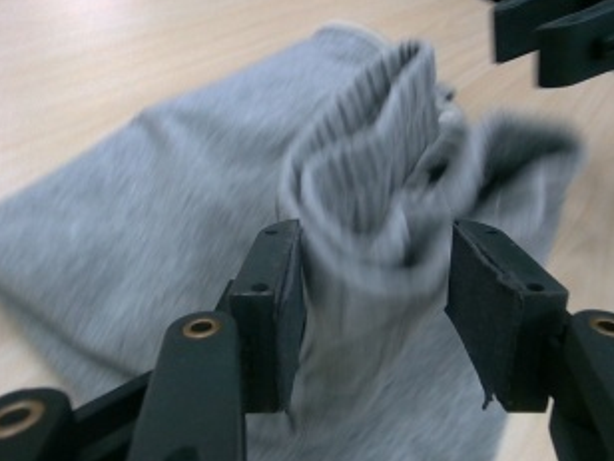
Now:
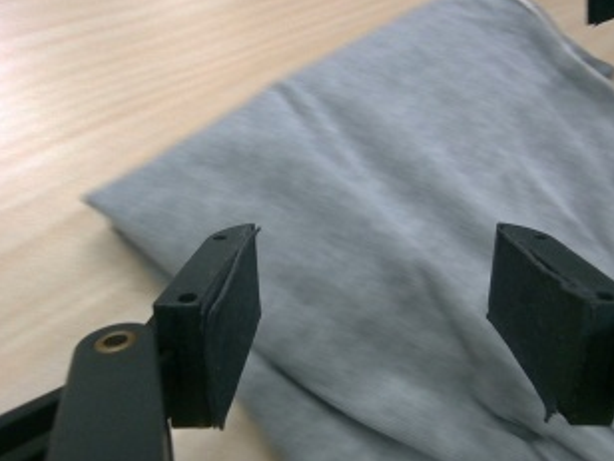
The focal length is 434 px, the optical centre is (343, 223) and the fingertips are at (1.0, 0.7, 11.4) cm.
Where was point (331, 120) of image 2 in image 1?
[200, 152]
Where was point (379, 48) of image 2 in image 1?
[250, 84]
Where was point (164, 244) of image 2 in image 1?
[25, 277]
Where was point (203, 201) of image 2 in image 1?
[65, 231]
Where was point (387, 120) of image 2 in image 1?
[257, 149]
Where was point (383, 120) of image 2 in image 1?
[253, 149]
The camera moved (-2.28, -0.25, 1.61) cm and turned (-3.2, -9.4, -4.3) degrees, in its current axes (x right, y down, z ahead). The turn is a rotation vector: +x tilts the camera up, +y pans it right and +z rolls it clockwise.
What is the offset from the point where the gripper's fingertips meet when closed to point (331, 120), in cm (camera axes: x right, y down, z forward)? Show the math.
In image 1: (200, 152)
Lens distortion: small
With the camera's turn undone = (200, 152) rotated by (3.2, 9.4, 4.3) degrees = (281, 122)
Disparity in x = 281 - 331 = -50 px
Pixels from centre = 281 - 343 = -62 px
Depth = (focal length × move right - pixels from centre × move ahead) / disparity = (434 × (-2.28) - (-62) × 1.61) / (-50) = (-989.52 - (-99.82)) / (-50) = -889.7 / (-50) = 17.8 cm
Right of the camera = (x - centre x) × depth / focal length = (331 - 343) × 17.8 / 434 = -0.5 cm
Down from the camera = (y - centre y) × depth / focal length = (120 - 223) × 17.8 / 434 = -4.2 cm
From the fingertips = (right, down, depth) - fingertips = (-0.5, -4.2, 17.8) - (1.0, 0.7, 11.4) = (-1.5, -4.9, 6.4) cm
Would closing now pinch that exact spot? no
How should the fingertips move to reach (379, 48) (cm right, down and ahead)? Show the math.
In image 1: (250, 84)
Lens distortion: small
With the camera's turn undone = (250, 84) rotated by (3.2, 9.4, 4.3) degrees = (333, 56)
Disparity in x = 333 - 379 = -46 px
Pixels from centre = 333 - 343 = -10 px
Depth = (focal length × move right - pixels from centre × move ahead) / disparity = (434 × (-2.28) - (-10) × 1.61) / (-46) = (-989.52 - (-16.1)) / (-46) = -973.42 / (-46) = 21.2 cm
Right of the camera = (x - centre x) × depth / focal length = (379 - 343) × 21.2 / 434 = 1.8 cm
Down from the camera = (y - centre y) × depth / focal length = (48 - 223) × 21.2 / 434 = -8.5 cm
From the fingertips = (right, down, depth) - fingertips = (1.8, -8.5, 21.2) - (1.0, 0.7, 11.4) = (0.8, -9.2, 9.8) cm
Would closing now pinch that exact spot? no
